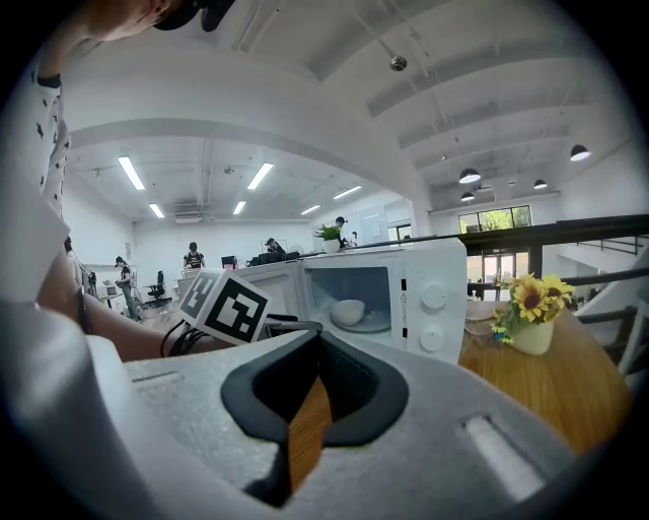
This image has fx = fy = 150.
the surface at (438,222) to the surface at (211,228) dist	8.32 m.
the surface at (253,225) to the surface at (200,186) dist	2.38 m.
the surface at (244,248) to the surface at (248,156) dist	3.27 m.
the surface at (248,156) distance from viewpoint	3.09 m.
more distant: the surface at (405,196) or the surface at (211,228)	The surface at (211,228).
range to the surface at (253,225)	5.56 m.
